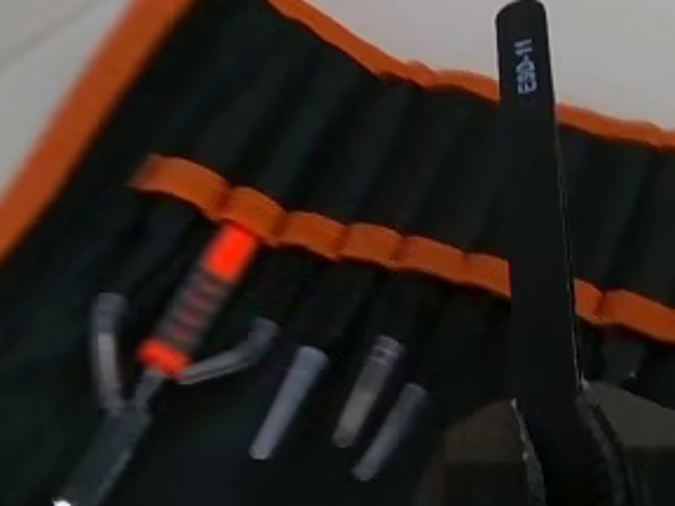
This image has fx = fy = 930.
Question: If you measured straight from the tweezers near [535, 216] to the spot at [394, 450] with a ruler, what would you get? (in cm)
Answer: 8.3 cm

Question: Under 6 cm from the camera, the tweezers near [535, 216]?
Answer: no

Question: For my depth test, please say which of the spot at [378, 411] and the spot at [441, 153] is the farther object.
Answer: the spot at [441, 153]

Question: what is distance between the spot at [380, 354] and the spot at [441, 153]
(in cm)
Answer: 6.1 cm

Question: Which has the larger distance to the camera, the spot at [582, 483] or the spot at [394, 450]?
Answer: the spot at [394, 450]

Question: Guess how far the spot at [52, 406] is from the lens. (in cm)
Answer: 18.9 cm

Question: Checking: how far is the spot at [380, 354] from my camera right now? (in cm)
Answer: 19.2 cm

